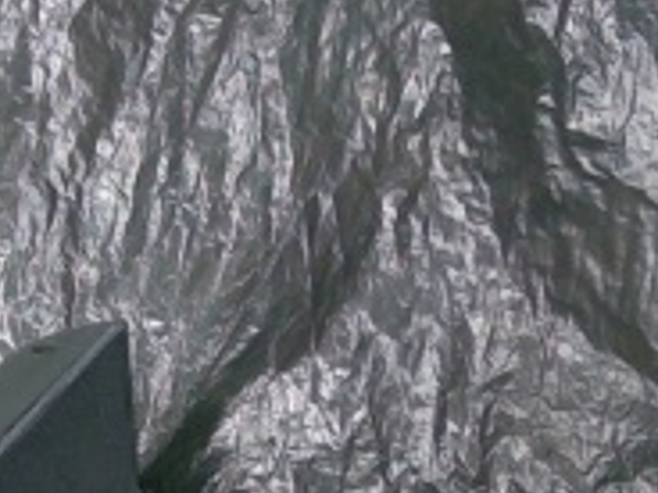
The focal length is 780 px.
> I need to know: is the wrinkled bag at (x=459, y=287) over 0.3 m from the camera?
no
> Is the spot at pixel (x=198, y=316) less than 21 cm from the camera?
yes
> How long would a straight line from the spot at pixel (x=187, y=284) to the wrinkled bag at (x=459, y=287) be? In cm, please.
approx. 3.9 cm
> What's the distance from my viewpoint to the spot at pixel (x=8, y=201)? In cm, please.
approx. 12.0 cm
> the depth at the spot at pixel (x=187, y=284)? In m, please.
approx. 0.112 m
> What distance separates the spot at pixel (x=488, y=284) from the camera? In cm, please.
approx. 11.1 cm
